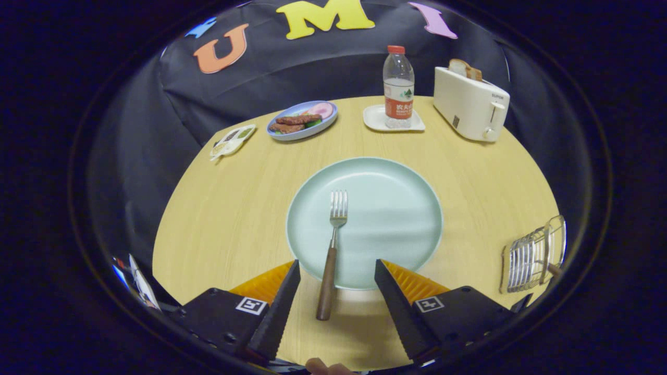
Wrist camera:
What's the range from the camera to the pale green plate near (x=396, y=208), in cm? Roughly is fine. 23
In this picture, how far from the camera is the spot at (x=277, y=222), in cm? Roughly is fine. 26
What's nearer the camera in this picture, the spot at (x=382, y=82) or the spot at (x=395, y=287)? spot at (x=395, y=287)
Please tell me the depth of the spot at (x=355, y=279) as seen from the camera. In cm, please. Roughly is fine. 18
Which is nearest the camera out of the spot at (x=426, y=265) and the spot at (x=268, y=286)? spot at (x=268, y=286)
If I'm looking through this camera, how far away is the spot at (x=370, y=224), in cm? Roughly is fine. 23
